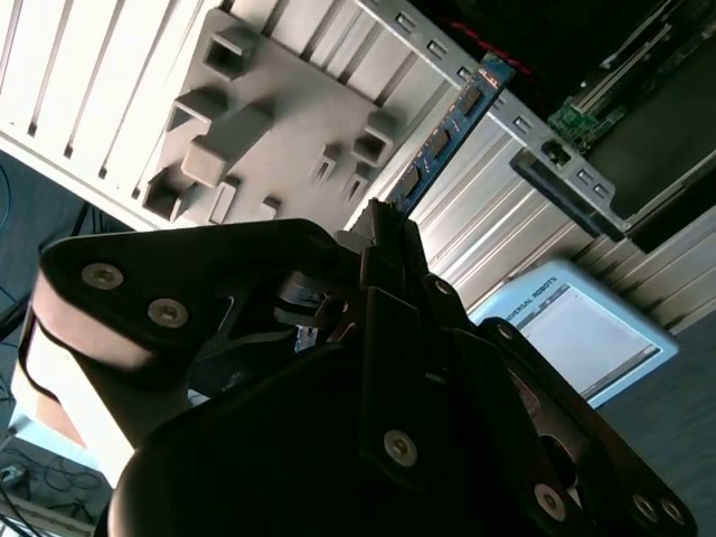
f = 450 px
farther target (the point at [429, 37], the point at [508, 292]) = point at [508, 292]
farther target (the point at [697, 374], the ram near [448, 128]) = point at [697, 374]
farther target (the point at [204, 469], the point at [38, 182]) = point at [38, 182]
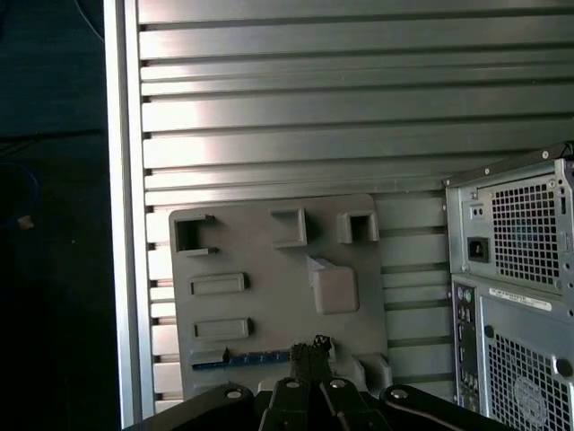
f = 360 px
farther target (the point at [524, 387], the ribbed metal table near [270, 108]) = ribbed metal table near [270, 108]
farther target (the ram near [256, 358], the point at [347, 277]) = ram near [256, 358]
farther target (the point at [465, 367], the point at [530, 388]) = point at [465, 367]
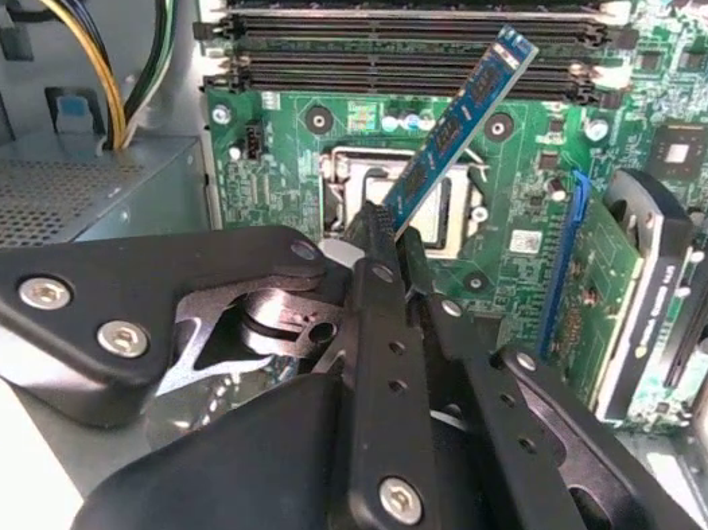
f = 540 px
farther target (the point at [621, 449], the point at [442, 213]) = point at [442, 213]
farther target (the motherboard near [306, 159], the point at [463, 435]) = motherboard near [306, 159]
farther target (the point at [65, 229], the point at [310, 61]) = point at [310, 61]
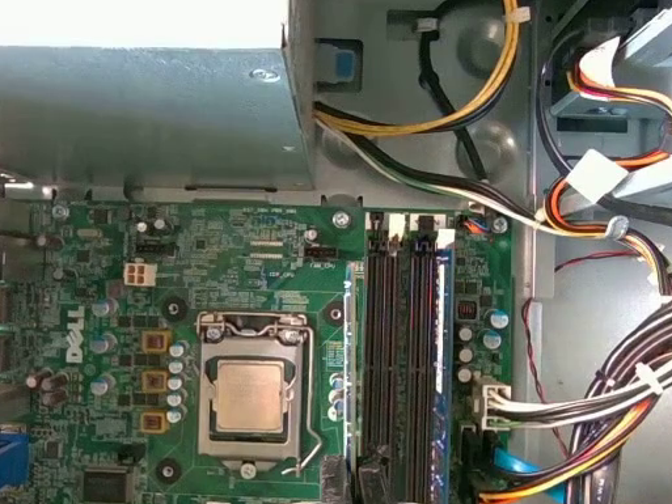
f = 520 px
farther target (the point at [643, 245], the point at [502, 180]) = point at [502, 180]
